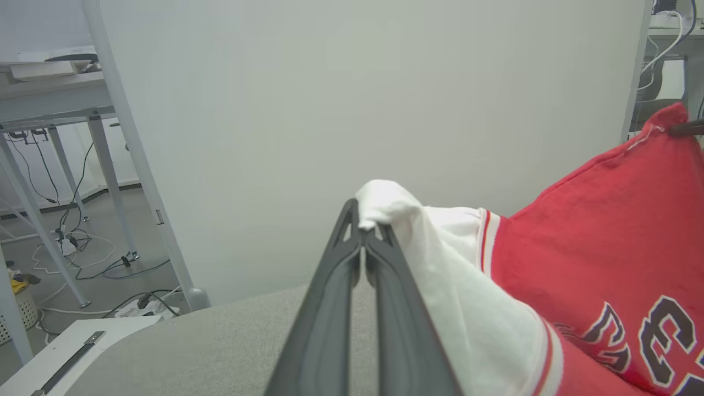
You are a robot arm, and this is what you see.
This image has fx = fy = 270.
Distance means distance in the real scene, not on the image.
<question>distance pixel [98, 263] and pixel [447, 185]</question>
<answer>About 174.5 cm, straight-line.</answer>
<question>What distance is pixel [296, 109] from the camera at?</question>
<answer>Close to 54.9 cm.</answer>
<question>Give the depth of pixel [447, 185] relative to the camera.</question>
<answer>About 66.3 cm.</answer>
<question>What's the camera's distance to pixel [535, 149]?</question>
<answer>The depth is 66.8 cm.</answer>
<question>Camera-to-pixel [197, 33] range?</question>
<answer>Looks like 47.9 cm.</answer>
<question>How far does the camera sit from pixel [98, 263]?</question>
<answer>133.4 cm, roughly.</answer>
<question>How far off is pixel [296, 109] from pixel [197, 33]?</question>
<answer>I get 22.0 cm.</answer>
